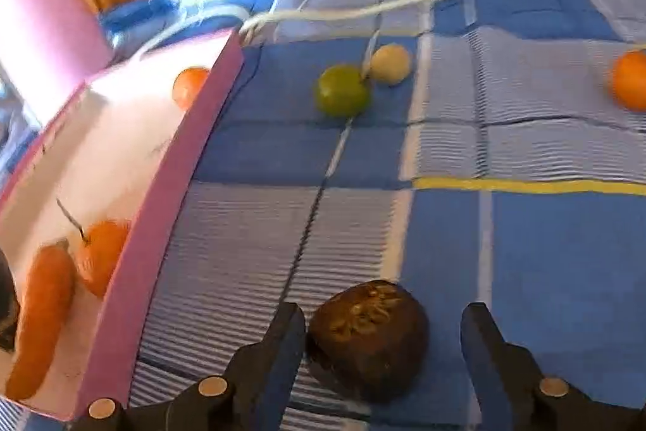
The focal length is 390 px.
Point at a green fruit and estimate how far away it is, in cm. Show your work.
Position in the image: (343, 92)
Opposite edges: (315, 91), (369, 91)
Size in pixels = 369 - 315 = 54 px
True size ≈ 3.1 cm
Distance from the camera = focal length * true size / size in pixels = 390 * 3.1 / 54 = 22.4 cm
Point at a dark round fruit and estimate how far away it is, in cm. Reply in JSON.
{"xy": [367, 340], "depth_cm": 10.4}
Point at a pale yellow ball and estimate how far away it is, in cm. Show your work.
Position in the image: (391, 61)
Opposite edges: (369, 64), (411, 64)
Size in pixels = 411 - 369 = 42 px
True size ≈ 2.7 cm
Distance from the camera = focal length * true size / size in pixels = 390 * 2.7 / 42 = 25.1 cm
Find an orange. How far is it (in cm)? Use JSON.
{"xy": [641, 80], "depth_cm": 17.9}
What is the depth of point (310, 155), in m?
0.21
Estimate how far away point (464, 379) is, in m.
0.12
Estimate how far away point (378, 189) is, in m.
0.19
